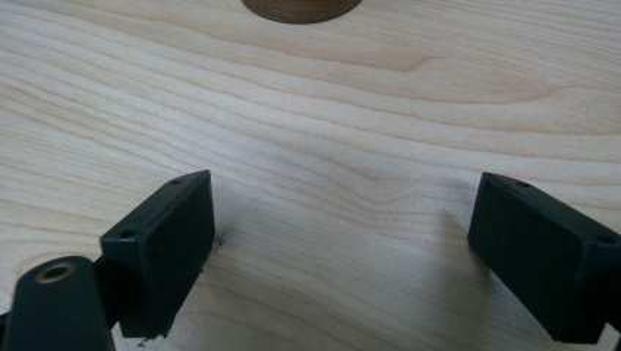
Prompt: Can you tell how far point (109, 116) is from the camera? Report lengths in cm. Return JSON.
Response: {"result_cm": 12.4}

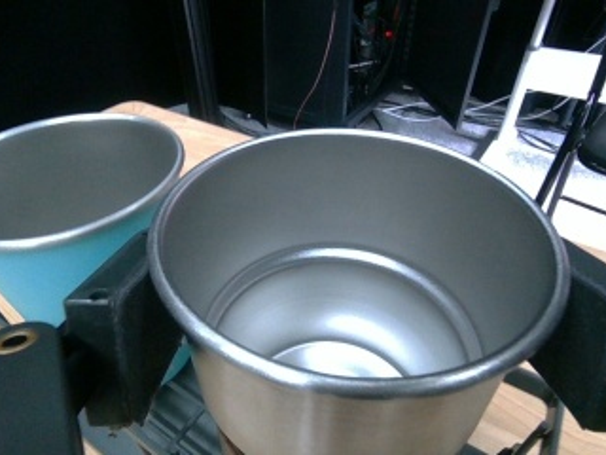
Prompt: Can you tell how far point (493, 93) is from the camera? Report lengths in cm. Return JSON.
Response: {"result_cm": 181.8}

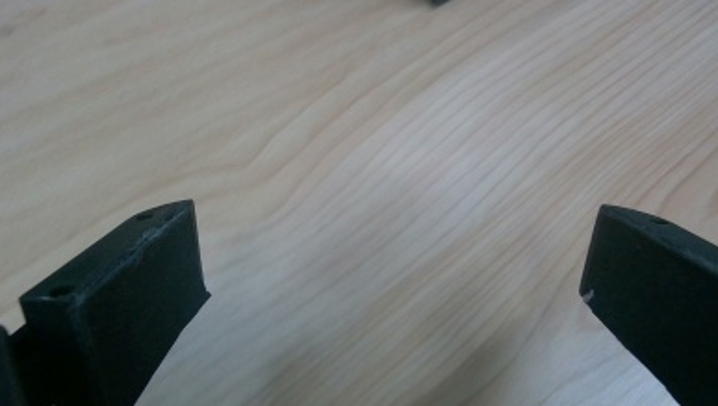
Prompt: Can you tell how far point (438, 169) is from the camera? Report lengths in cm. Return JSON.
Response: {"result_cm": 15.0}

